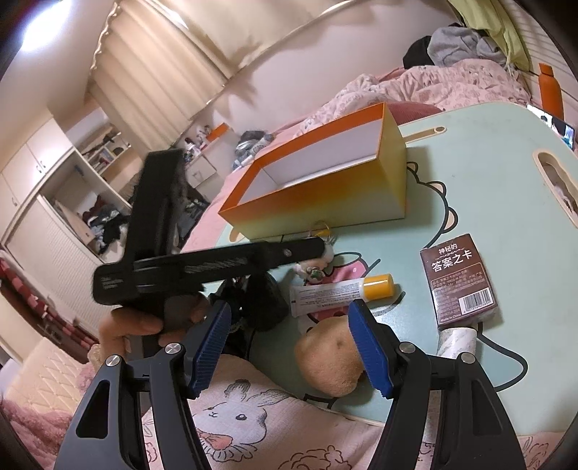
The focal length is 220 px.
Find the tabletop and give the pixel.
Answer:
(488, 188)

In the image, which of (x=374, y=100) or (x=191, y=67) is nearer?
(x=374, y=100)

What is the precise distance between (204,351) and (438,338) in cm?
13.2

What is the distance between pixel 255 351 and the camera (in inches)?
7.84

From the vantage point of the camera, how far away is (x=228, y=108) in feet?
4.762

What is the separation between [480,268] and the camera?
95 mm

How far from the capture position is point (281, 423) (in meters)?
0.095

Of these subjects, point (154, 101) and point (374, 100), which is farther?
point (154, 101)

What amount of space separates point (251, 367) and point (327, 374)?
0.240 feet

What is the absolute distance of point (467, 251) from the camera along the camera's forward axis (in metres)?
0.107

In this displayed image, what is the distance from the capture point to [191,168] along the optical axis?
1.537 meters

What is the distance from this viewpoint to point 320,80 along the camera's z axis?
3.611 ft

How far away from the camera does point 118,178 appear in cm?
184.8

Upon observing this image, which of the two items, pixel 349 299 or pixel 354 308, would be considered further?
pixel 349 299

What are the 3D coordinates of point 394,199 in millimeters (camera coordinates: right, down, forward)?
(89, -40, 172)

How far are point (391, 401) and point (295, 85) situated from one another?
1.574 metres

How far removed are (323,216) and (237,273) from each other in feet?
0.427

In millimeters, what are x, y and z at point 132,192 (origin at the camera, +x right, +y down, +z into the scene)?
(-1686, -578, 1908)
